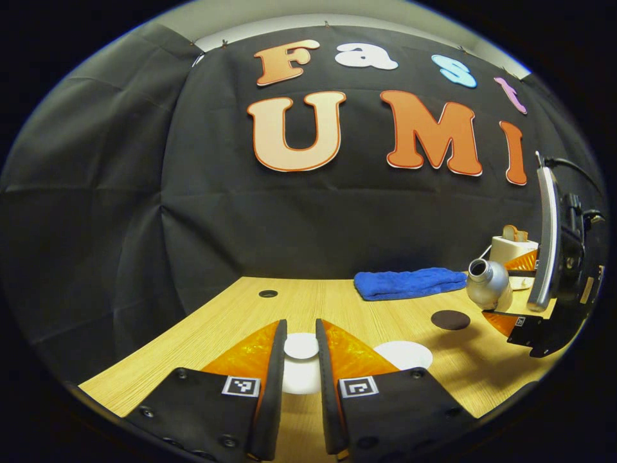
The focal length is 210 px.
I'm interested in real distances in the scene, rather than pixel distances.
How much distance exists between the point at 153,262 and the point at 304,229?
53.1 centimetres

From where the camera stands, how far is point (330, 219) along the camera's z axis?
642mm

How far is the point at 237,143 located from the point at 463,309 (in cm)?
88.3

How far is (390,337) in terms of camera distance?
33.9cm

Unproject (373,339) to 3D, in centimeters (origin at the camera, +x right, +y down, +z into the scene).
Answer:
(13.2, 24.3, 34.3)

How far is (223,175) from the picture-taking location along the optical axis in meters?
0.633

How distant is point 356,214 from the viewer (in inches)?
24.80

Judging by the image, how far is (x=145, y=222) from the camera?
1.669 feet

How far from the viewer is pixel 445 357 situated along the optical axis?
236 mm

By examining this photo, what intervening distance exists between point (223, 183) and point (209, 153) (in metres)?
0.141

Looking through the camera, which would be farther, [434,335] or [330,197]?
[330,197]

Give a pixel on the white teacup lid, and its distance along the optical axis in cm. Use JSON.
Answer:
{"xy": [301, 345], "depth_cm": 10.4}

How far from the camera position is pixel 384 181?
59.5 cm

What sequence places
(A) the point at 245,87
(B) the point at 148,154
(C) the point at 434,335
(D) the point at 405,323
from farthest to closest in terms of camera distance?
(A) the point at 245,87
(B) the point at 148,154
(D) the point at 405,323
(C) the point at 434,335

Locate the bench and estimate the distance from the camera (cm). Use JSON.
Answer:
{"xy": [246, 308], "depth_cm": 49.3}

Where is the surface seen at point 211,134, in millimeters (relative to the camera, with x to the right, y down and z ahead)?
(-340, -397, 601)

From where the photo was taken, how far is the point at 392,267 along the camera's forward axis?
2.170 feet

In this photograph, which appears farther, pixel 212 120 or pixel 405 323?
pixel 212 120

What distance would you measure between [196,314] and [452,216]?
85.4 centimetres
